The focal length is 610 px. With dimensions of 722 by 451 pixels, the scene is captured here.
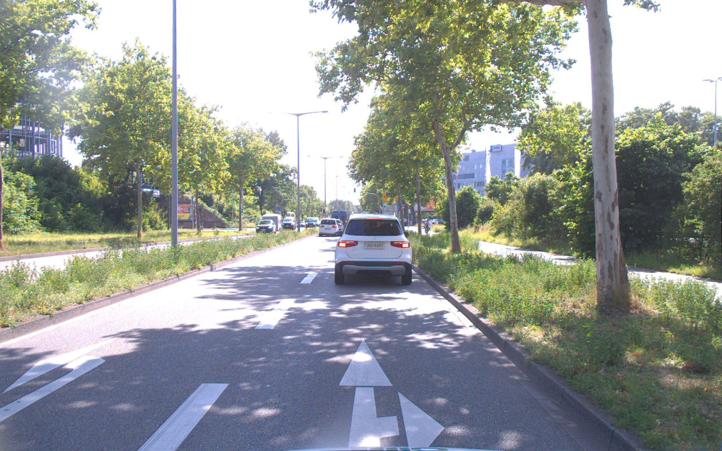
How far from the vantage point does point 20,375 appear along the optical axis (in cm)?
593

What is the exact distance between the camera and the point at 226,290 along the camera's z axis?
1285cm

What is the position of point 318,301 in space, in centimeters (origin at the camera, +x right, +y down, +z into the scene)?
(-92, 143, 1146)

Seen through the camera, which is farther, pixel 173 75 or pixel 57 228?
pixel 57 228

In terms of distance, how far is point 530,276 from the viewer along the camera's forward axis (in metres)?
12.2

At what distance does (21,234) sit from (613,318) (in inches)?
1726

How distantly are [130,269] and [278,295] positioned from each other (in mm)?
4097

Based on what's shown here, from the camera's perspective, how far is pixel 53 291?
9788mm

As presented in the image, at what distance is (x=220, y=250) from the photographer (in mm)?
20629

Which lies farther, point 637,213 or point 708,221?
point 637,213

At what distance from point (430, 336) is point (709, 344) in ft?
10.6

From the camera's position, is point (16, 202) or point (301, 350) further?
point (16, 202)

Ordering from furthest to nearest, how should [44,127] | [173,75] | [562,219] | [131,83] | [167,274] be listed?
[131,83] > [562,219] > [44,127] > [173,75] > [167,274]

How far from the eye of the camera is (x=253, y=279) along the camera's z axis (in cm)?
1557

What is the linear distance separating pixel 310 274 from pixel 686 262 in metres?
12.5

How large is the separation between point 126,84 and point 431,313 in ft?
108

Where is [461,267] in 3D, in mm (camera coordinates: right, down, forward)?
(2326, 1071, 14998)

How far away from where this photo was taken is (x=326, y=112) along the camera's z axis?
51633mm

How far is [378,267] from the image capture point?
13.4m

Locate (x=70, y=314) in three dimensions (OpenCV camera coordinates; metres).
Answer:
(-4.40, 1.30, 8.99)

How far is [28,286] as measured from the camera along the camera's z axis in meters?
10.8

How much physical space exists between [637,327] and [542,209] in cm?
2834

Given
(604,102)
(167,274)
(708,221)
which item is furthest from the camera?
(708,221)
